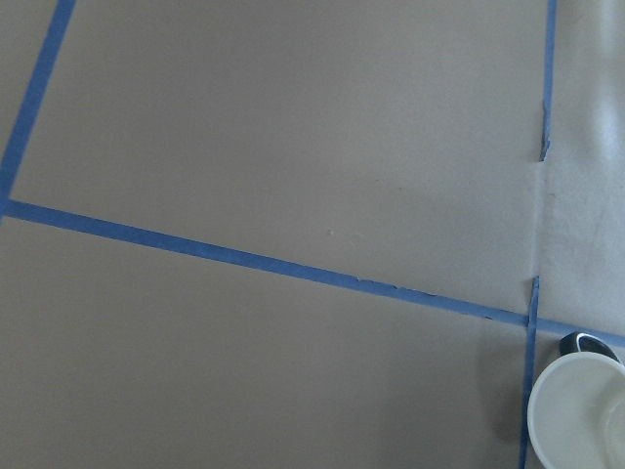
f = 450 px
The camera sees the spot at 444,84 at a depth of 400mm.
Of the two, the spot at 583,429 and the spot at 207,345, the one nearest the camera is the spot at 207,345.
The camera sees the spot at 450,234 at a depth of 374mm.
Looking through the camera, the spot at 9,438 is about 237mm away.
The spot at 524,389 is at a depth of 379mm.
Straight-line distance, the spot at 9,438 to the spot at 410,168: 318mm.
